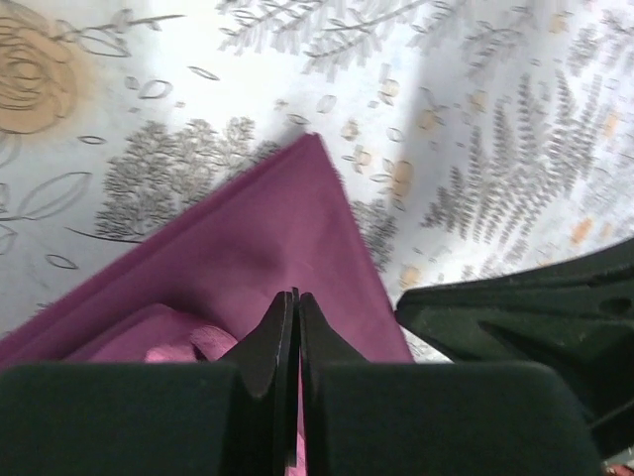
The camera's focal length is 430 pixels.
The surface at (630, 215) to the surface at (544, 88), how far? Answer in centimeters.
21.8 cm
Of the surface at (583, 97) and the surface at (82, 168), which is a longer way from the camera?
the surface at (583, 97)
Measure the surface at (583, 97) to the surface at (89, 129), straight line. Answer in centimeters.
26.0 cm
